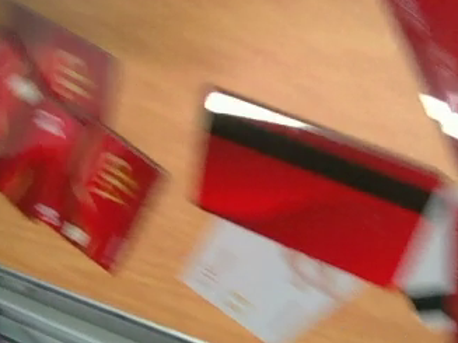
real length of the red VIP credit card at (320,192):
8.0 centimetres.
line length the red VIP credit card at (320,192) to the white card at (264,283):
5.8 centimetres.
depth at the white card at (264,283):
23.4 centimetres.
